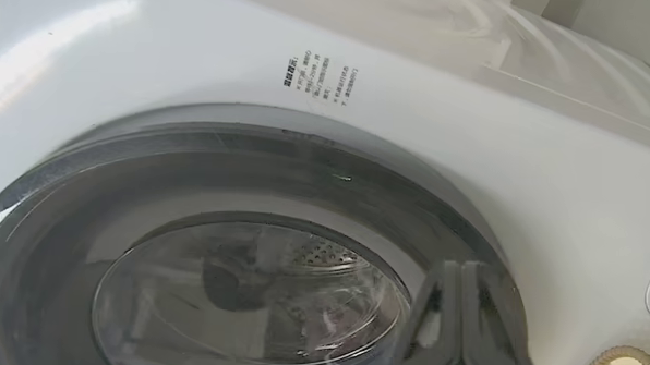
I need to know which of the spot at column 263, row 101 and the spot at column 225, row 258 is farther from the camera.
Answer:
The spot at column 225, row 258.
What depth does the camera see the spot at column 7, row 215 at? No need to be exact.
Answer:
Around 16 inches.
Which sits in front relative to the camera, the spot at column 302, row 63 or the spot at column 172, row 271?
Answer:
The spot at column 302, row 63.
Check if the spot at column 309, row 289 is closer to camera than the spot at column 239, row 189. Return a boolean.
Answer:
False
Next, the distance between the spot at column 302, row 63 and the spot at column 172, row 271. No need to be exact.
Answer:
Around 9 inches.
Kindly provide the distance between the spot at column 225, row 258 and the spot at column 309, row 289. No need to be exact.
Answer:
Around 3 inches.
